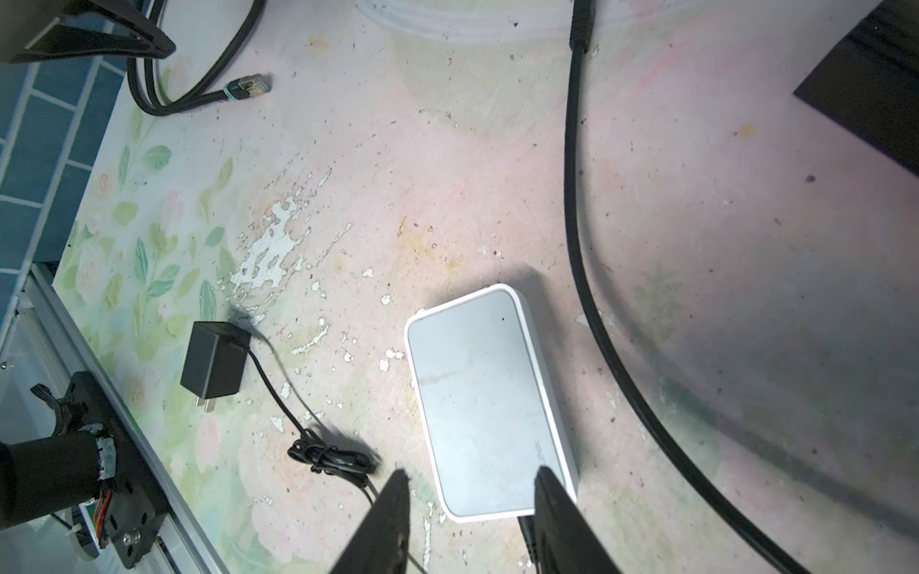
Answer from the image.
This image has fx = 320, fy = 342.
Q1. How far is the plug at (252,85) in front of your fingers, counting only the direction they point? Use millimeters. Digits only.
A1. 265

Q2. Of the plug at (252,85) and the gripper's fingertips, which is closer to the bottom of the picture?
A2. the gripper's fingertips

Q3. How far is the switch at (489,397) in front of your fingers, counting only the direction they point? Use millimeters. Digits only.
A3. 63

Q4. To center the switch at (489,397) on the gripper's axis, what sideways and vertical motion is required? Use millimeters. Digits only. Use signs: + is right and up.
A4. 13, -27

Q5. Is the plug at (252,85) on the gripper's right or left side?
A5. left

